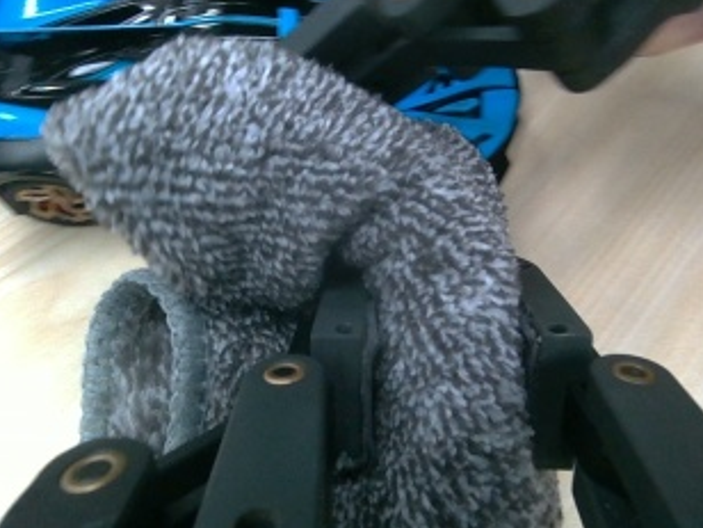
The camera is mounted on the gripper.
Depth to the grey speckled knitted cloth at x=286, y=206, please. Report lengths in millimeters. 72 millimeters.
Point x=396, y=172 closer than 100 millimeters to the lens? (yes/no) Yes.
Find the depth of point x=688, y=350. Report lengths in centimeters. 12 centimeters.
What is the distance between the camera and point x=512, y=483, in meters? 0.06 meters.
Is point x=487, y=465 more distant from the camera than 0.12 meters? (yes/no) No.
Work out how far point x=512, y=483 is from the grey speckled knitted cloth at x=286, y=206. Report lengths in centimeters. 5 centimeters.
